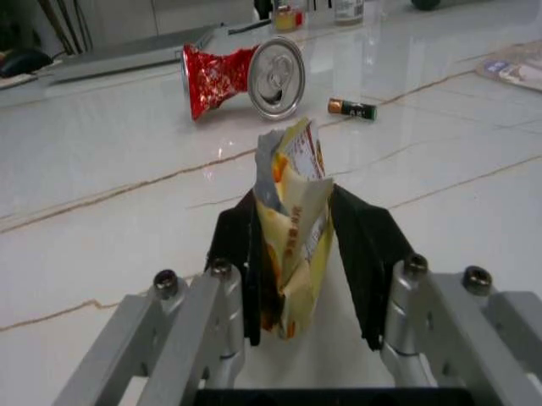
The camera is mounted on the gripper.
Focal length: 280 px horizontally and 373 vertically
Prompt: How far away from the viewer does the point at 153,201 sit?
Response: 8.2 inches

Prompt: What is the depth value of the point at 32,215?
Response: 8.7 inches

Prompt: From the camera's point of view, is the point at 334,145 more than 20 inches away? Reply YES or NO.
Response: NO

